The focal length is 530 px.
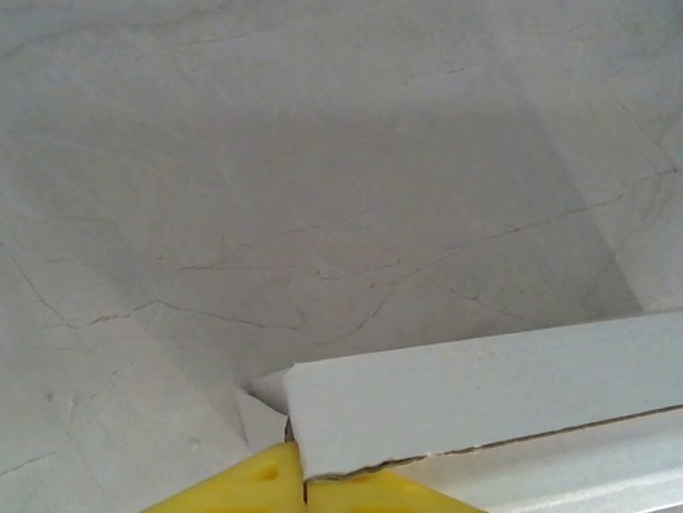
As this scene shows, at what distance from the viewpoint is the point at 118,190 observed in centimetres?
21.1

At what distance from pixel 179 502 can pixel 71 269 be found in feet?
0.54

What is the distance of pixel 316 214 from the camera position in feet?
0.76

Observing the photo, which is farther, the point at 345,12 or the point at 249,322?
the point at 345,12

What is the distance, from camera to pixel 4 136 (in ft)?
0.66

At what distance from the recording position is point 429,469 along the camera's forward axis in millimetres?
85

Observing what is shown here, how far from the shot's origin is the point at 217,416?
0.690 feet

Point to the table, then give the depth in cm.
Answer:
[218, 158], 22.3 cm

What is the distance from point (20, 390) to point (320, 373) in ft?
0.51

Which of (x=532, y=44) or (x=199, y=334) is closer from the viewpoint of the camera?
(x=199, y=334)

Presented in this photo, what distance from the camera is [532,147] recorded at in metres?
0.26

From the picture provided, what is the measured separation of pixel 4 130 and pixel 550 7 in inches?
10.18

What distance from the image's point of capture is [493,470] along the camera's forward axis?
90 millimetres

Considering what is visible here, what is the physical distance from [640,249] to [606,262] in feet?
0.07

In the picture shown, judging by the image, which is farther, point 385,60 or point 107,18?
point 385,60

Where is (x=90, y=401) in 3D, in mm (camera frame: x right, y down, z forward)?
(-100, 58, 199)

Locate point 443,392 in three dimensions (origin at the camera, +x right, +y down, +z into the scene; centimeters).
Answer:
(1.9, 2.5, 9.7)

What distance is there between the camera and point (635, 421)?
9.8 centimetres
